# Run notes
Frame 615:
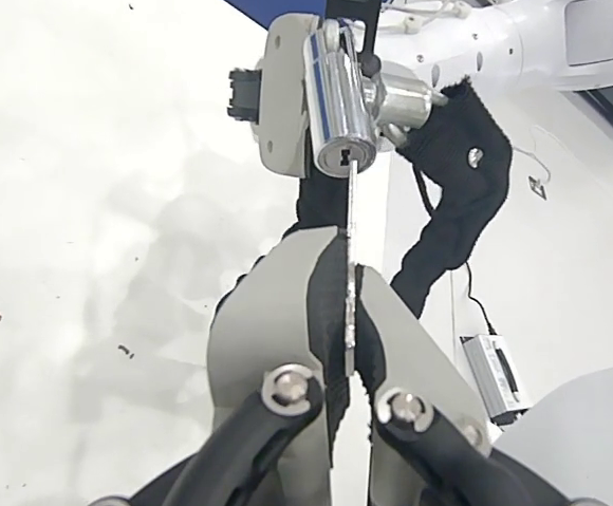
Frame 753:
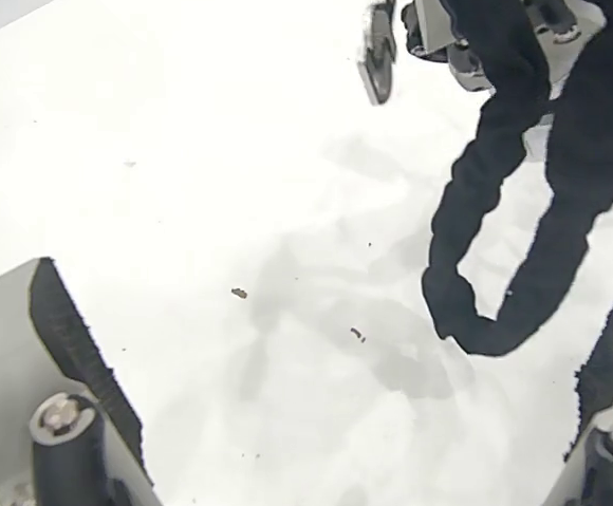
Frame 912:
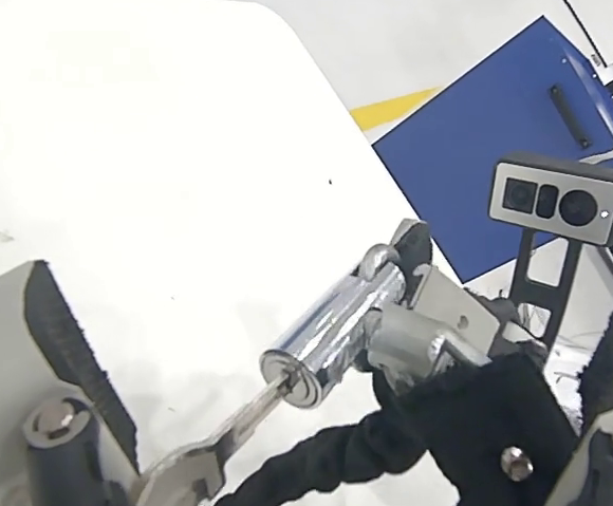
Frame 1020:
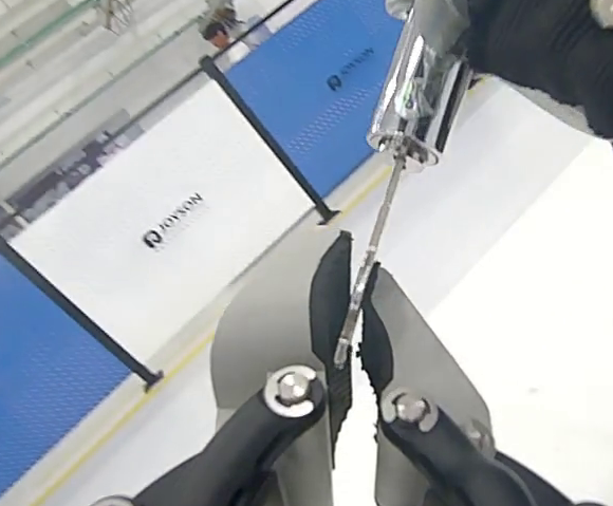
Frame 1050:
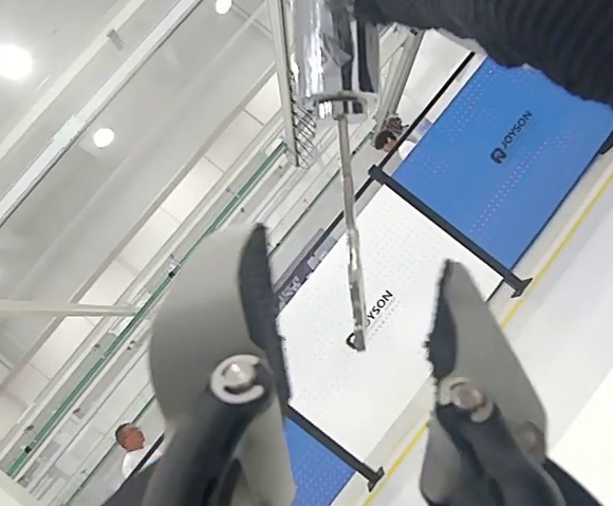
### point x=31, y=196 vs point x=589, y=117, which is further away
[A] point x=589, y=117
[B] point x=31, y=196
[B] point x=31, y=196

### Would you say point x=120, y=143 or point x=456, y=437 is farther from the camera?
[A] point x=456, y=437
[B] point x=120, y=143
[B] point x=120, y=143

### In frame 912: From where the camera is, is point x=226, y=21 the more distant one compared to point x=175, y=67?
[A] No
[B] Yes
[B] Yes

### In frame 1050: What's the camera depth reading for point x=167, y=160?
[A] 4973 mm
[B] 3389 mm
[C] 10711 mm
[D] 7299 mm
[A] 4973 mm

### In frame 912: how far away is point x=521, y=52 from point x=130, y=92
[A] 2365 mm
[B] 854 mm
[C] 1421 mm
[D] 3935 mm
[B] 854 mm

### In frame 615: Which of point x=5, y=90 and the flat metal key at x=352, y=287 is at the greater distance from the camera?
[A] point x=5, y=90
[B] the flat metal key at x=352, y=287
[A] point x=5, y=90

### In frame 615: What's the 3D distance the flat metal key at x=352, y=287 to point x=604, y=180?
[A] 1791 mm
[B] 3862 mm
[B] 3862 mm

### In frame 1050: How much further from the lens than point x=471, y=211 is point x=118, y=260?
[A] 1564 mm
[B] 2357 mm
[B] 2357 mm

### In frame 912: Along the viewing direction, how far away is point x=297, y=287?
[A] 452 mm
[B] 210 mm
[A] 452 mm

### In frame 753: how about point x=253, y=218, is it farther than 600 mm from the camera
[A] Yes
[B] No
[B] No

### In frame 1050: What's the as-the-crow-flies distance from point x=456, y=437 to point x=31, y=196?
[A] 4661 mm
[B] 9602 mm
[A] 4661 mm

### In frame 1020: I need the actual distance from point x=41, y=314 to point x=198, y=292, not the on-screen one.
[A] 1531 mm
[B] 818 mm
[B] 818 mm

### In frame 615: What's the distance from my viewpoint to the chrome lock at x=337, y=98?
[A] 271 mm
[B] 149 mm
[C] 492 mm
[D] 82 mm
[B] 149 mm

